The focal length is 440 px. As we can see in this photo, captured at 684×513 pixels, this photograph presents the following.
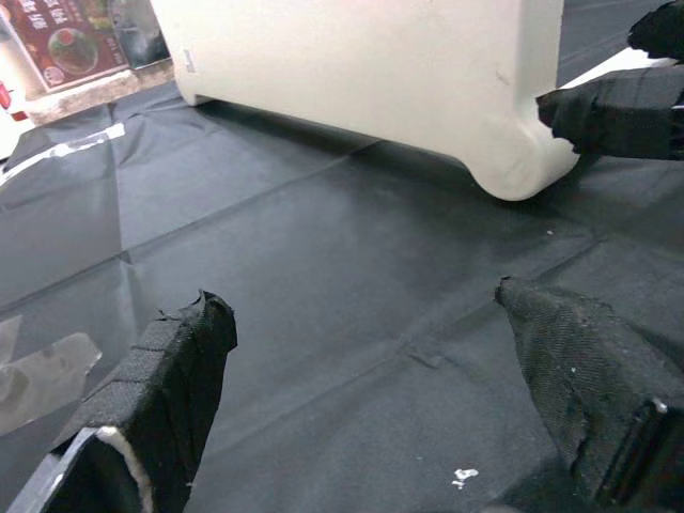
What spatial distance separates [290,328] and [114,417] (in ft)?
0.597

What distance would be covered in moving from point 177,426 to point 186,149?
0.484 meters

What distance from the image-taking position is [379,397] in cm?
19.7

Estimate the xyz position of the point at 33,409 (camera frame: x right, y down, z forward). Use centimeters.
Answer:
(-17.3, 8.2, 23.9)

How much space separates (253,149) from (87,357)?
0.268 metres

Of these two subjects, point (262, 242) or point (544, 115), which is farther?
point (262, 242)

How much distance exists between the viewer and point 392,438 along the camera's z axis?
18.1 centimetres

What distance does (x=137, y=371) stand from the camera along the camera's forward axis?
7.0 cm

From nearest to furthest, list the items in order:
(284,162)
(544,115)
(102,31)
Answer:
(544,115) < (284,162) < (102,31)

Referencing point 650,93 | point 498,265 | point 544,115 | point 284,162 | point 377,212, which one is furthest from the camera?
point 284,162

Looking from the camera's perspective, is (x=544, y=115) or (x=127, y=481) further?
(x=544, y=115)

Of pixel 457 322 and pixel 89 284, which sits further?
pixel 89 284

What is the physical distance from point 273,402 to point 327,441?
0.036 meters

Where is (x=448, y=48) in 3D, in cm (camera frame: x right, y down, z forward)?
(6.1, -12.6, 25.7)

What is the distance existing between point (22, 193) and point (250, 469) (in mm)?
500

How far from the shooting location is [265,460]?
186mm

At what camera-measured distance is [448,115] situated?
28.2 cm

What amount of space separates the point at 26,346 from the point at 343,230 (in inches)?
8.77

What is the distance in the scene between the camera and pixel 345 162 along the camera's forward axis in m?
0.385

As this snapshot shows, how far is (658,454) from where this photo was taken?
0.062 metres

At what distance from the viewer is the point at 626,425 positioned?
0.064 m

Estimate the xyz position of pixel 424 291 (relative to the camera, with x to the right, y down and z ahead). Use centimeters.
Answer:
(4.3, 1.7, 24.2)

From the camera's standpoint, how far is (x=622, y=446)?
0.065 m
